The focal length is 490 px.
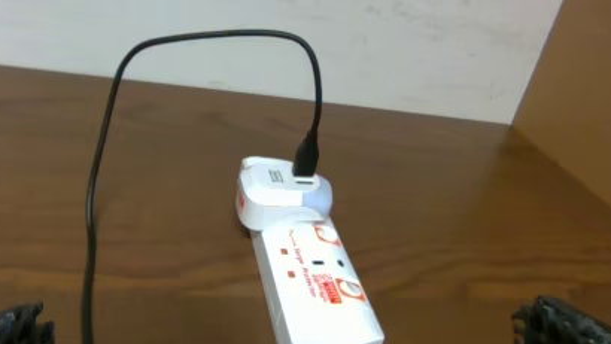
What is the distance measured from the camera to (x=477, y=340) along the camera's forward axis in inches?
13.53

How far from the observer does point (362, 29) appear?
0.622 meters

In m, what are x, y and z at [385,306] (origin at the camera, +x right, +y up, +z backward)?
(0.056, -0.096, -0.351)

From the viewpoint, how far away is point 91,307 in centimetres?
28.7

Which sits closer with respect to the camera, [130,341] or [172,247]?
[130,341]

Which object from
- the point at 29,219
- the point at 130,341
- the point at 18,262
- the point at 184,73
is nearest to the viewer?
the point at 130,341

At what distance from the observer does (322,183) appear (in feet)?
1.175

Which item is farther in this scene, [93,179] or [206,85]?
[206,85]

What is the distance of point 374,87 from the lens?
66.9 centimetres

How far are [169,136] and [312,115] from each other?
0.195 meters

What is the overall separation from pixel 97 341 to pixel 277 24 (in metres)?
0.435

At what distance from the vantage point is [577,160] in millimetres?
644

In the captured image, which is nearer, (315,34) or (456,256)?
(456,256)

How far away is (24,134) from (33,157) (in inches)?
1.62

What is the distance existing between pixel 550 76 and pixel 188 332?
61.7cm

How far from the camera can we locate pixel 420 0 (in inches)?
24.45

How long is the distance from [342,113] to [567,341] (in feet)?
1.871

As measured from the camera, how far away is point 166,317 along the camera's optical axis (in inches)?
11.60

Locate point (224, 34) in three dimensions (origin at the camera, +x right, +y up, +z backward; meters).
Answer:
(-0.097, 0.163, -0.569)

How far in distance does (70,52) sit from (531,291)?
0.538m

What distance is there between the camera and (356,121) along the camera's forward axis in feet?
2.058

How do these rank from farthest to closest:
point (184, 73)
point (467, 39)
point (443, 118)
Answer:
point (443, 118)
point (467, 39)
point (184, 73)

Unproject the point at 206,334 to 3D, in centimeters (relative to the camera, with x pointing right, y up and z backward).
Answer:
(-6.1, -9.9, -29.1)
